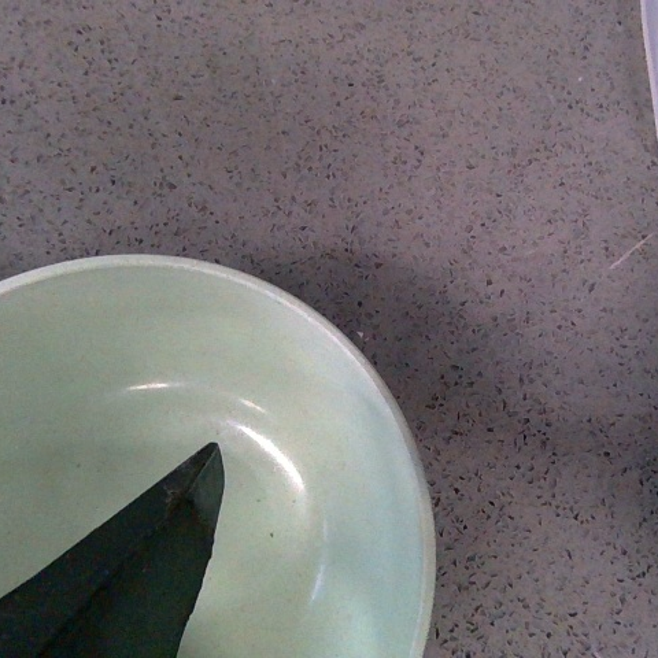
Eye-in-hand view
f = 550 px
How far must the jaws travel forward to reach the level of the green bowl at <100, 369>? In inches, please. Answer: 1.8
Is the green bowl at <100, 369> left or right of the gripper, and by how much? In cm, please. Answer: 8.7 left
